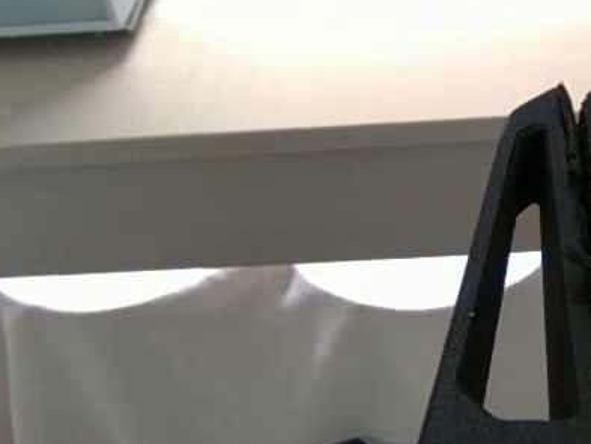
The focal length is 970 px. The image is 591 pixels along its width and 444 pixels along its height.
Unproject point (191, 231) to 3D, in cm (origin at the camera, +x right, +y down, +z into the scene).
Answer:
(-5.2, 0.4, 53.0)

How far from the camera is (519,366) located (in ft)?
2.247

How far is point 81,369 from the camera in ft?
2.653

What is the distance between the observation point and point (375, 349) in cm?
73.3

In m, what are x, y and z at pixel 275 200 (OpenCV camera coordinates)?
(-0.008, -0.011, 0.506)

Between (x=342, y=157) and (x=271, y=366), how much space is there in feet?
1.093

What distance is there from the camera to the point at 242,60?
517mm

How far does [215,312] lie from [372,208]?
0.968 feet

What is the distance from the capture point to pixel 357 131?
1.522 ft

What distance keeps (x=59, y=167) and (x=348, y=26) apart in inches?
6.36

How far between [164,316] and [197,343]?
0.033m

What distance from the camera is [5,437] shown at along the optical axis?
101.0cm

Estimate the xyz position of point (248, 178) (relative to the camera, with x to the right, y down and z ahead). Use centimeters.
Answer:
(-2.1, -2.2, 49.5)

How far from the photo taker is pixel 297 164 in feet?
1.593

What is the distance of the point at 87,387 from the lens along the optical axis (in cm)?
81.7

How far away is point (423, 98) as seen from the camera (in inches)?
18.36
